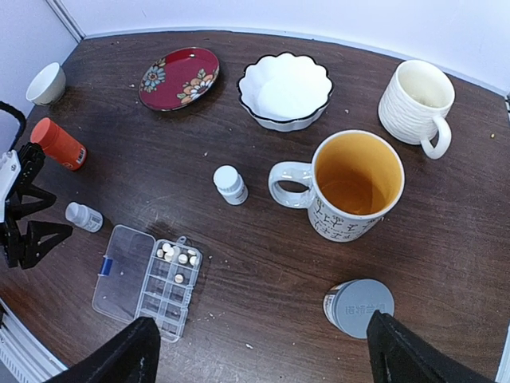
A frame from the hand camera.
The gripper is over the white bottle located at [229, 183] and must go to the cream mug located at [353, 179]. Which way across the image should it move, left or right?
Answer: right
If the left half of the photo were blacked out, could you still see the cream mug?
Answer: yes
